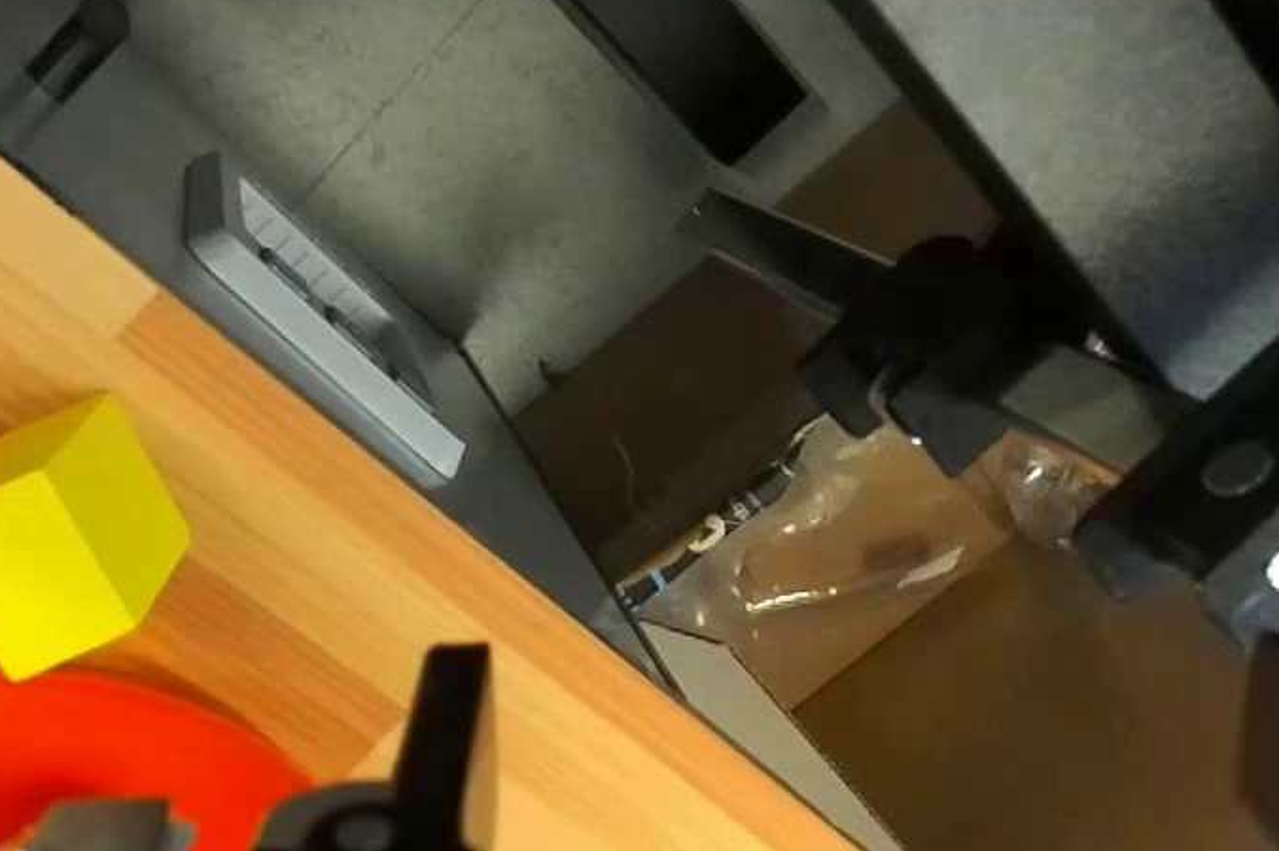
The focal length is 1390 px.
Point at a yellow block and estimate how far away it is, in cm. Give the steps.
Position in the image: (55, 538)
Edges: (0, 439), (112, 640)
Span in pixels = sqrt((112 - 0)^2 + (640 - 439)^2) = 230 px
True span ≈ 5.0 cm
Distance from the camera = focal length * true span / span in pixels = 1390 * 5.0 / 230 = 30.2 cm
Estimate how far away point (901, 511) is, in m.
1.027
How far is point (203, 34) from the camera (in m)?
0.834
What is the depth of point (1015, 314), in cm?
24.1
